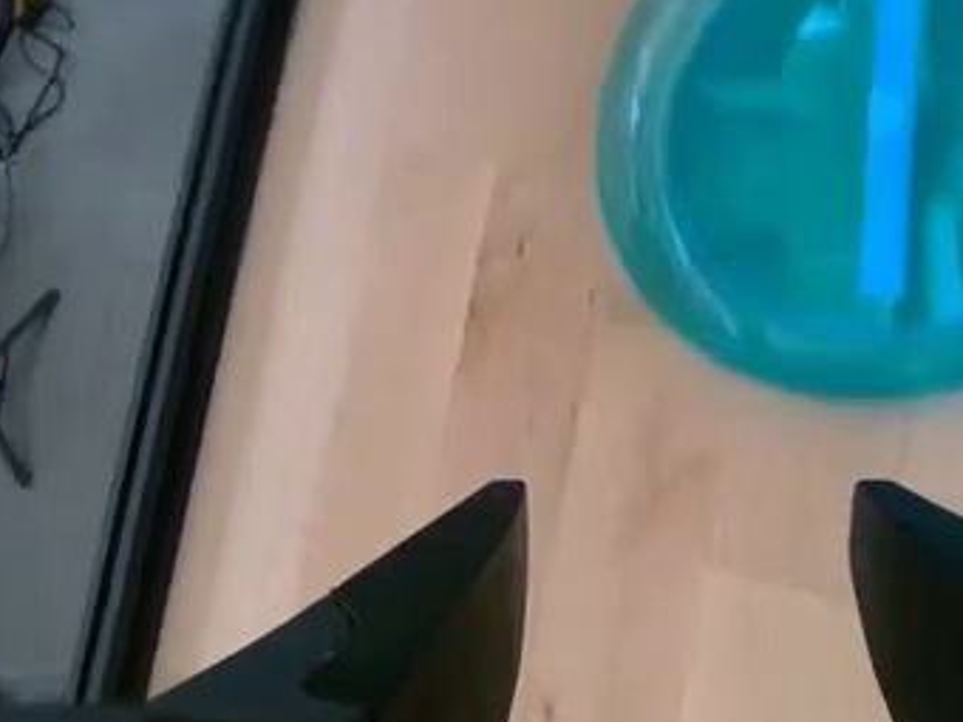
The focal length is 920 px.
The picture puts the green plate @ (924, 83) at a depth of 236 millimeters.
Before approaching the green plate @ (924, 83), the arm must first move 71 millimeters to the right and 46 millimeters up.
